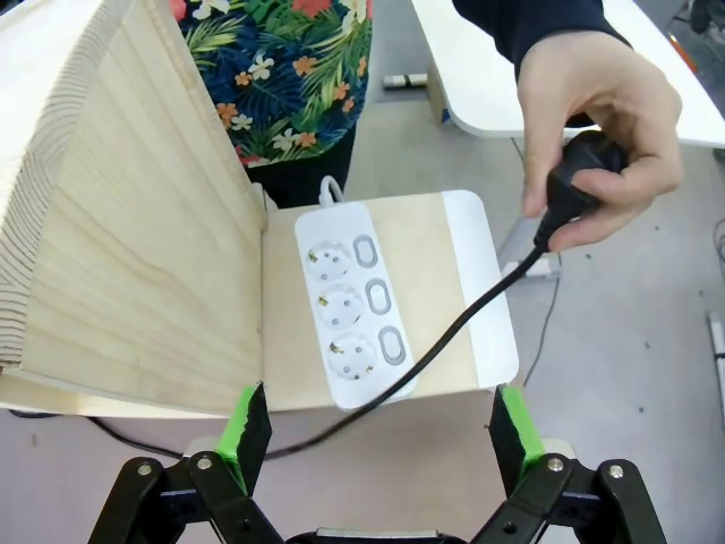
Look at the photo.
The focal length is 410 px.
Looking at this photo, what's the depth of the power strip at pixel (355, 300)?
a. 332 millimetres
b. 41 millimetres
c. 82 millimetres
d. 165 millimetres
a. 332 millimetres
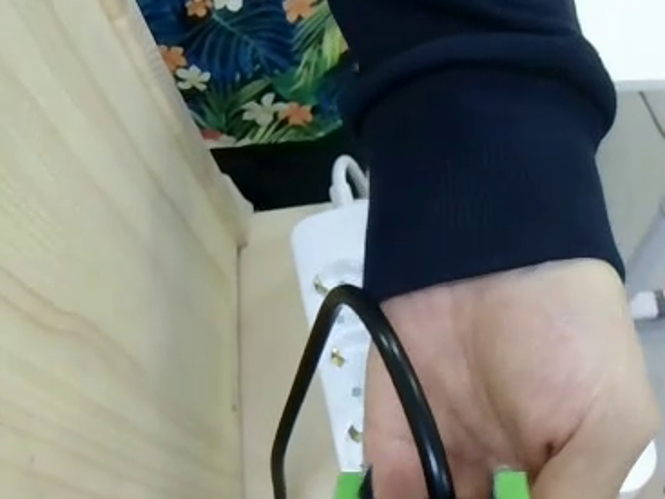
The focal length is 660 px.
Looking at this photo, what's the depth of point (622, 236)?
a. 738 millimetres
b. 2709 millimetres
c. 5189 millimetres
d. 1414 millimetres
d. 1414 millimetres
